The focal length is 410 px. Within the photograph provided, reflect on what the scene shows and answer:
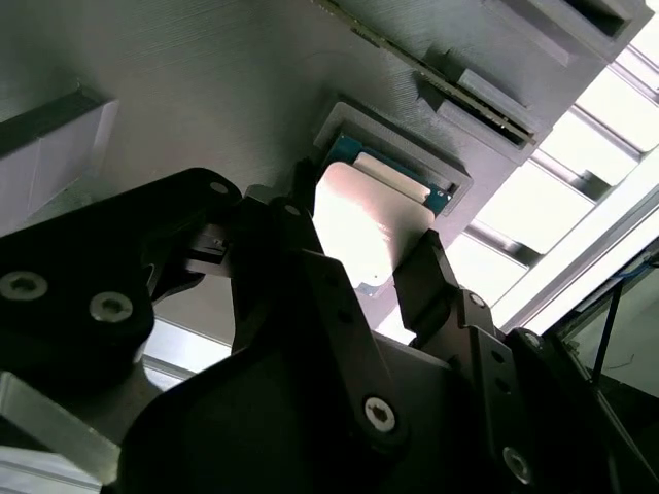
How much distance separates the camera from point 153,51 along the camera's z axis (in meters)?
0.135

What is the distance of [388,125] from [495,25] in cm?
4.5

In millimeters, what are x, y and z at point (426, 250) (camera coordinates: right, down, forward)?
(35, 2, 143)

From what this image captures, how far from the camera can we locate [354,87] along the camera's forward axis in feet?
0.462

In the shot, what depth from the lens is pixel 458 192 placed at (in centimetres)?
15.0

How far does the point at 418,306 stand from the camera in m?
0.134

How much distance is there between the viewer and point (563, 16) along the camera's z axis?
109 mm

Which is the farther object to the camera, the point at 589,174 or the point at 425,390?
the point at 589,174

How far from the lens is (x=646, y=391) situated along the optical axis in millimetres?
1308

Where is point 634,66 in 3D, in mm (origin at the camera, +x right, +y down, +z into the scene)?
(108, -63, 143)

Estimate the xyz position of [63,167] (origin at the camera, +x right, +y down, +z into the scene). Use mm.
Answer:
(-87, -25, 133)

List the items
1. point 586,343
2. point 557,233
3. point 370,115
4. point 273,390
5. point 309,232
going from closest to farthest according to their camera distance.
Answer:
1. point 273,390
2. point 309,232
3. point 370,115
4. point 557,233
5. point 586,343

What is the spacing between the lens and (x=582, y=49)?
119mm

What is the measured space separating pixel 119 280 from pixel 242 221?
0.043 metres

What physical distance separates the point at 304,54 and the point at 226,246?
0.072 m

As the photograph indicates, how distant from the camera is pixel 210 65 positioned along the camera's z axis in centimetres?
13.7

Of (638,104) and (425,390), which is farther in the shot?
(638,104)

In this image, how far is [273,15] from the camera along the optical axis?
0.129 metres

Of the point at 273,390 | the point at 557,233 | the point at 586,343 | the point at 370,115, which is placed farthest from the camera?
the point at 586,343

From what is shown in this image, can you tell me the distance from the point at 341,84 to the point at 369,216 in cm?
4.6

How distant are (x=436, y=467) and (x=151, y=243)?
0.069m

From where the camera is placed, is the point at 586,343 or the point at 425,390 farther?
the point at 586,343
